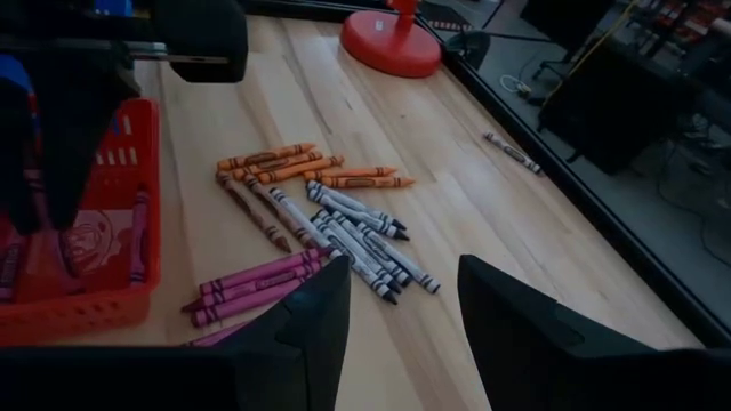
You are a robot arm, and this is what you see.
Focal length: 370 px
### Suppose the gripper grabbed at its current spot and missed the magenta crayon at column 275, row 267; from the camera's view, was the miss to the right or left of the magenta crayon?
(A) left
(B) right
B

### If a rail moved the gripper sideways until it reached the magenta crayon, would it carry the gripper right or left in the camera image?
(A) left
(B) right
A

